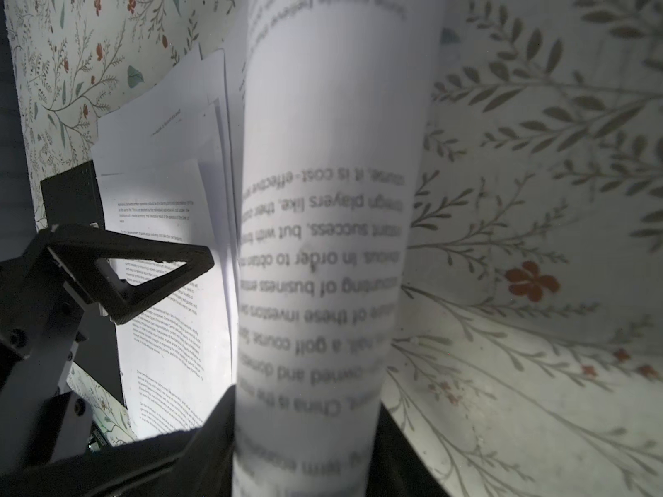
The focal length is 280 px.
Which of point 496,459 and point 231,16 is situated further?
point 231,16

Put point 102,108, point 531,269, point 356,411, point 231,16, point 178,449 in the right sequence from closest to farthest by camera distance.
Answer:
point 356,411, point 178,449, point 531,269, point 231,16, point 102,108

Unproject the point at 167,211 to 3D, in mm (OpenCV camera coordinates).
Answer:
(-146, -31, 233)

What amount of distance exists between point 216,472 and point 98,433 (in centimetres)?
58.7

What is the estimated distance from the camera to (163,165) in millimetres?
227

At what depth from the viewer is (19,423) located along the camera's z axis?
0.104 meters

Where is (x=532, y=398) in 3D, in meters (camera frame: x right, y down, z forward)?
(0.076, 0.054, 0.118)

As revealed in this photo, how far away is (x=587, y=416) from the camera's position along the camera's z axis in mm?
111

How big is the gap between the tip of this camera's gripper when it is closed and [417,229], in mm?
83

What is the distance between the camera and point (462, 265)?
4.85 inches

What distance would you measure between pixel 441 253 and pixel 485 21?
0.083 meters

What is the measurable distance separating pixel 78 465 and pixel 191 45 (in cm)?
23.0

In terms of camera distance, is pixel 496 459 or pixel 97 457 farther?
pixel 496 459

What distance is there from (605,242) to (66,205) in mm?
560

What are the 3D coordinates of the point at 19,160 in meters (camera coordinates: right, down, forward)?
(-0.630, -0.167, 0.491)

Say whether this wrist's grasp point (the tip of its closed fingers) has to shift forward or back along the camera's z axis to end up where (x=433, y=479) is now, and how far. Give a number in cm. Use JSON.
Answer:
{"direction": "back", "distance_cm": 3.1}

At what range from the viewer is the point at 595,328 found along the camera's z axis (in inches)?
4.17

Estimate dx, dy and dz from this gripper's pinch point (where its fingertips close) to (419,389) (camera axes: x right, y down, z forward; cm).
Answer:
(5.3, 1.5, 4.6)

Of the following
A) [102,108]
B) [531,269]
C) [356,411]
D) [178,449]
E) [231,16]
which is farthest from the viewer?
[102,108]

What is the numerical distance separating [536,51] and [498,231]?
0.192 ft

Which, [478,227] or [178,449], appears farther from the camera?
[478,227]

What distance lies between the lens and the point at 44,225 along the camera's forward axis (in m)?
0.463

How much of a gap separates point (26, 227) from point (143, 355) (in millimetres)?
502

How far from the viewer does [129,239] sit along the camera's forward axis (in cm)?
14.8

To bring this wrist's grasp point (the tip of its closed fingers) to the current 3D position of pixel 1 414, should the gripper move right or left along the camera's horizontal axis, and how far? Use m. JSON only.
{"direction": "left", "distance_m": 0.117}

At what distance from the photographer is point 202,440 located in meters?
0.067

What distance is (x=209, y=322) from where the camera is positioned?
0.725 ft
